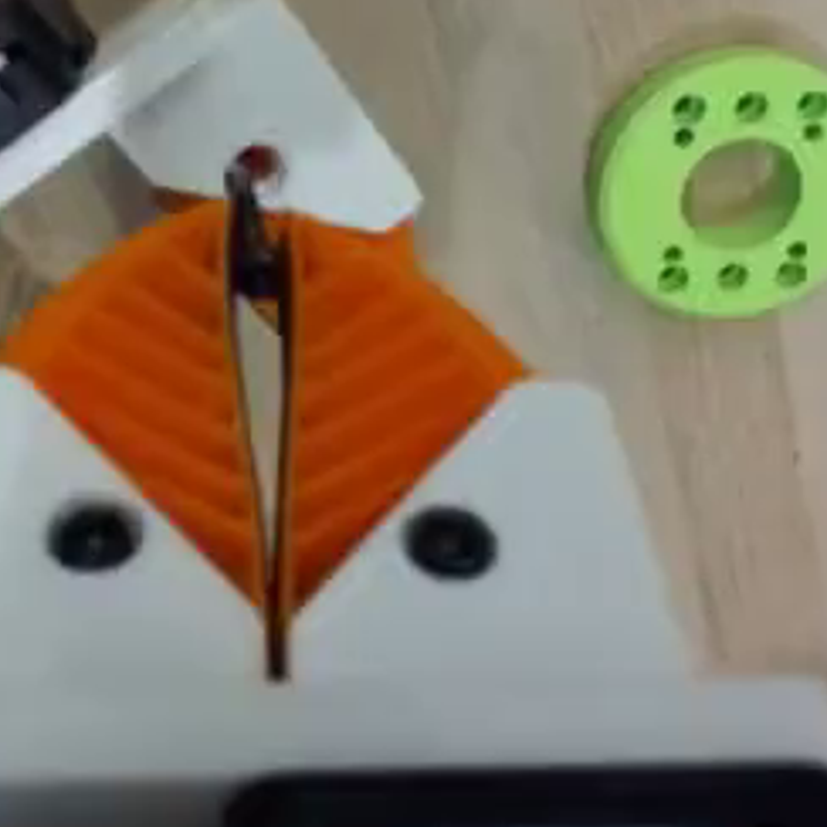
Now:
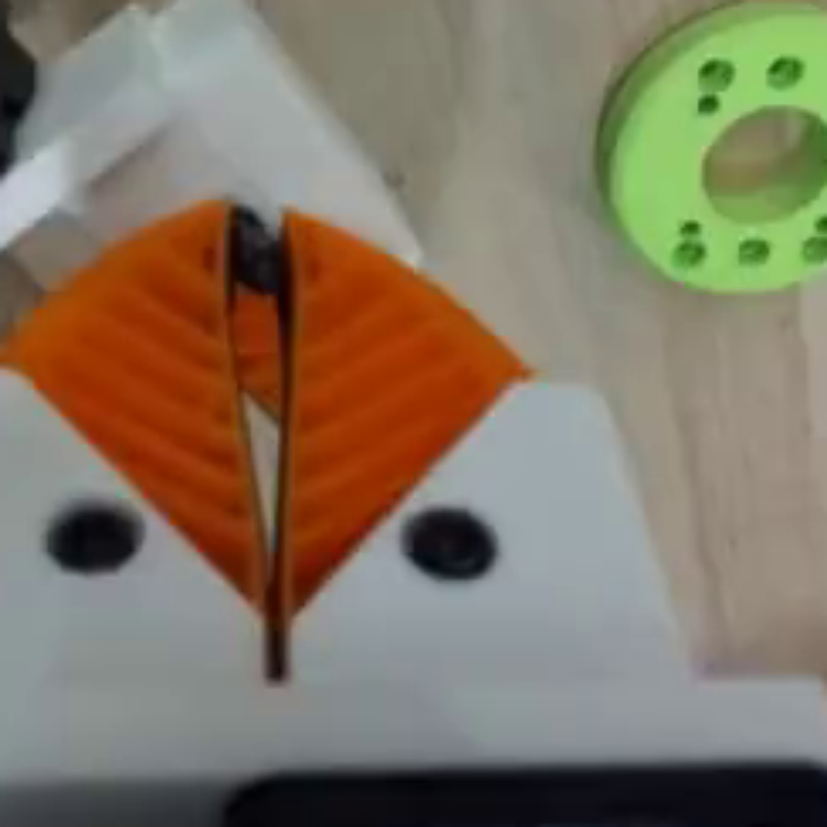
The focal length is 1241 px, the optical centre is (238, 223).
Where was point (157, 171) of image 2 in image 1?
[193, 109]
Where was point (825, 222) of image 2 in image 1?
[796, 248]
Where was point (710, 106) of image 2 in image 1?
[685, 138]
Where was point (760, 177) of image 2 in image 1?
[735, 207]
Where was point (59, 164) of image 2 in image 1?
[118, 95]
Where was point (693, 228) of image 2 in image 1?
[675, 254]
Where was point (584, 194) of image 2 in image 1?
[576, 227]
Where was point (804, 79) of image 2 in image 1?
[770, 114]
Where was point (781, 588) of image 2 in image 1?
[780, 622]
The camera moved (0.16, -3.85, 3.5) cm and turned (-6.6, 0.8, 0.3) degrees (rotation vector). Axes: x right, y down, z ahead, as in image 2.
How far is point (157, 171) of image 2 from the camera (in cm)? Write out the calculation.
Match in image 1: (193, 109)
Lens distortion: small
Corrected for the turn = (193, 109) rotated by (6.6, -0.8, -0.3) degrees = (174, -37)
Shift in y = -37 - 171 = -208 px
Pixels from centre = -37 - 223 = -260 px
Depth = (focal length × move down - pixels from centre × move ahead) / shift = (1241 × (-3.85) - (-260) × 3.5) / (-208) = (-4777.85 - (-910)) / (-208) = -3867.85 / (-208) = 18.6 cm
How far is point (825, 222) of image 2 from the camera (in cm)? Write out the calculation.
Match in image 1: (796, 248)
Lens distortion: small
Corrected for the turn = (796, 248) rotated by (6.6, -0.8, -0.3) degrees = (777, 102)
Shift in y = 102 - 222 = -120 px
Pixels from centre = 102 - 223 = -121 px
Depth = (focal length × move down - pixels from centre × move ahead) / shift = (1241 × (-3.85) - (-121) × 3.5) / (-120) = (-4777.85 - (-423.5)) / (-120) = -4354.35 / (-120) = 36.3 cm
